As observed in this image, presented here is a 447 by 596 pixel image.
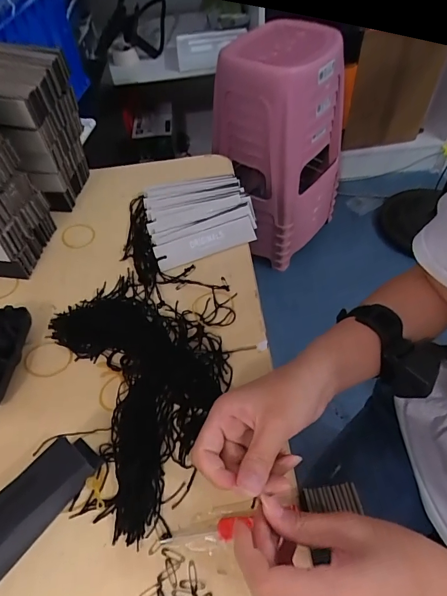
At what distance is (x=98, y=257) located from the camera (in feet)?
1.62

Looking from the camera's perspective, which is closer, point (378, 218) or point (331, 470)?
point (331, 470)

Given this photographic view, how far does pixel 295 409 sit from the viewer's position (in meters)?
0.29

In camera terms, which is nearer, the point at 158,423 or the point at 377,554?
the point at 377,554

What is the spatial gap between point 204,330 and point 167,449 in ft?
0.40

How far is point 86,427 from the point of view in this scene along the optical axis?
0.36m

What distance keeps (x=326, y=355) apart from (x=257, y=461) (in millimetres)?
109

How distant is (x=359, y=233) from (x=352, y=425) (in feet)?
3.42

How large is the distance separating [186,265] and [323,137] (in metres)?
0.86

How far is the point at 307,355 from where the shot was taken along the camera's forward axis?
0.33 m

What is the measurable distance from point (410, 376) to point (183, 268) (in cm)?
26.8

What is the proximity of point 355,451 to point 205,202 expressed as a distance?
37.1 centimetres

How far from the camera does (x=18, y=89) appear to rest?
1.349ft

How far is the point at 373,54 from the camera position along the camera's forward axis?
4.146 feet

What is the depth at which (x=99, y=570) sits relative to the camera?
294mm

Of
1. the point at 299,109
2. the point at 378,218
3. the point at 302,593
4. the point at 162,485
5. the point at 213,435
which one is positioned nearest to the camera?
the point at 302,593

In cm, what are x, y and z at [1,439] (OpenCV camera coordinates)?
(-20.1, 12.8, 35.4)

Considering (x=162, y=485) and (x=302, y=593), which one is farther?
(x=162, y=485)

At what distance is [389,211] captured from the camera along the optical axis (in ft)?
4.83

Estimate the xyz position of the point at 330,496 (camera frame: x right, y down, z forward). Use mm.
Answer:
(83, 155, 305)

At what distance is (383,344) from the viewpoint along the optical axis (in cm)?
36.0

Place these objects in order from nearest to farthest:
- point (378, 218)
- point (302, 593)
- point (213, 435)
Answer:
1. point (302, 593)
2. point (213, 435)
3. point (378, 218)

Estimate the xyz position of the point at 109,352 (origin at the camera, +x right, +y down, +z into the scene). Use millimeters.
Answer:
(-118, 56, 403)
